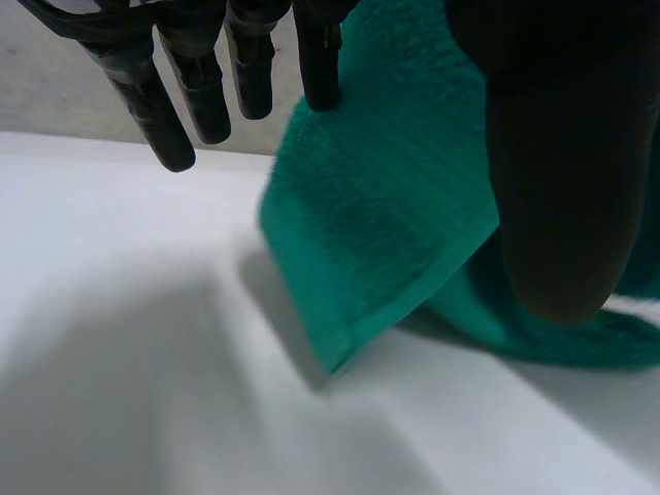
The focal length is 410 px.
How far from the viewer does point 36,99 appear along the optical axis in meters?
0.531

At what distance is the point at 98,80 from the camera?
1.808 feet

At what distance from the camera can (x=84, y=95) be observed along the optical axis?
0.551 meters

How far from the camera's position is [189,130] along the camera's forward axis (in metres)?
0.622

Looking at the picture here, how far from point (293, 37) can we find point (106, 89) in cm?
28.7

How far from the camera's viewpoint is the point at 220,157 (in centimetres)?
60.0

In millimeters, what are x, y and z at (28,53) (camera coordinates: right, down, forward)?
(-384, -251, 509)

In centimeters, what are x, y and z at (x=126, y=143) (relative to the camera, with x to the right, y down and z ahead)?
(-29.7, -15.5, 58.3)

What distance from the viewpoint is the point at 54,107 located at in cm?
54.2

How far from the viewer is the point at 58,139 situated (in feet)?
1.751

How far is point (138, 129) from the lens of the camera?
1.943ft

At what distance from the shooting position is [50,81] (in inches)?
20.84

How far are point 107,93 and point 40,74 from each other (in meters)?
0.077

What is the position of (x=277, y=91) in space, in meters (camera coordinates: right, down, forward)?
(-0.086, -0.260, 0.658)
